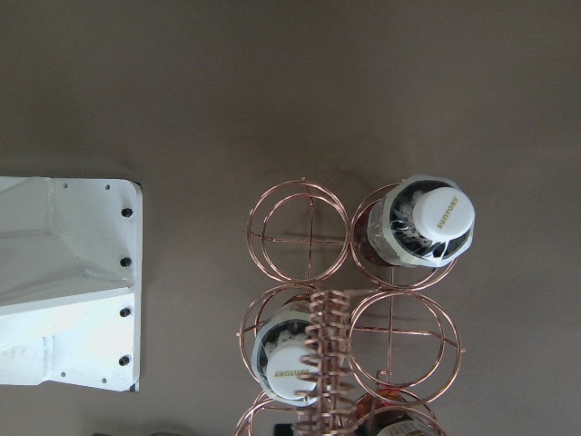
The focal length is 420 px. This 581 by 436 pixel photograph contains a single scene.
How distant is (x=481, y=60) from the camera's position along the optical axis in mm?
427

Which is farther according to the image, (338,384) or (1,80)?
(1,80)

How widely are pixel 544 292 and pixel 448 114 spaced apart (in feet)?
0.67

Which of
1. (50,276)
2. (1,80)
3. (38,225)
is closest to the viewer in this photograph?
(50,276)

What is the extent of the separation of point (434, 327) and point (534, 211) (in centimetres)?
15.5

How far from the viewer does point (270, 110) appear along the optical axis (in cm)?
47.3

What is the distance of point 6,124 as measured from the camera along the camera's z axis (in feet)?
1.79

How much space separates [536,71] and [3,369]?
0.65 metres

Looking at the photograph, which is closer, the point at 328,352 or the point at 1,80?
the point at 328,352

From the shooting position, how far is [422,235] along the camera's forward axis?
0.28m

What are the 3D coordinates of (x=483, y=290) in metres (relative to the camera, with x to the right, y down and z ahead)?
(0.198, 0.072, 0.436)

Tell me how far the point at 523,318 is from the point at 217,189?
0.35 meters

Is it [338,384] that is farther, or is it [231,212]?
[231,212]

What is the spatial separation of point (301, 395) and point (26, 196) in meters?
0.42

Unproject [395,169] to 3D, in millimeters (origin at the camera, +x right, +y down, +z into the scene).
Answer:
(111, -54, 448)

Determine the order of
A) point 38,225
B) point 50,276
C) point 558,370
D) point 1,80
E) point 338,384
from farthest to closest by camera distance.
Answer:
point 1,80
point 38,225
point 50,276
point 558,370
point 338,384

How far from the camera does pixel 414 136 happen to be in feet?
1.45

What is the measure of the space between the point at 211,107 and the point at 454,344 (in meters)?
0.37

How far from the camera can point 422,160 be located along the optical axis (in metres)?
0.44

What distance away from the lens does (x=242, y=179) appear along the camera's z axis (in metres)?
0.48

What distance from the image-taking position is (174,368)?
51.1 cm

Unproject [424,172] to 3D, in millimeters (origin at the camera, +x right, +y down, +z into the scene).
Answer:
(140, -51, 443)

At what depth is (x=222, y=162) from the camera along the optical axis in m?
0.49
